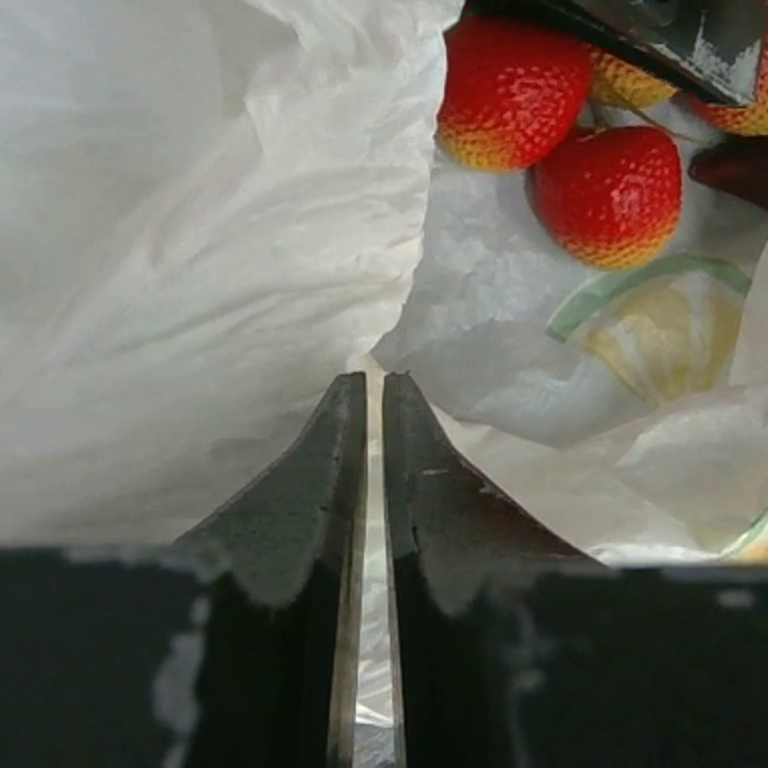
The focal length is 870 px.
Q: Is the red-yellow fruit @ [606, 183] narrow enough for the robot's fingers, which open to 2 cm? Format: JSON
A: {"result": false}
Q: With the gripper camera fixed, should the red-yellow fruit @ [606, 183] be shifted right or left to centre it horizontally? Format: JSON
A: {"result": "left"}
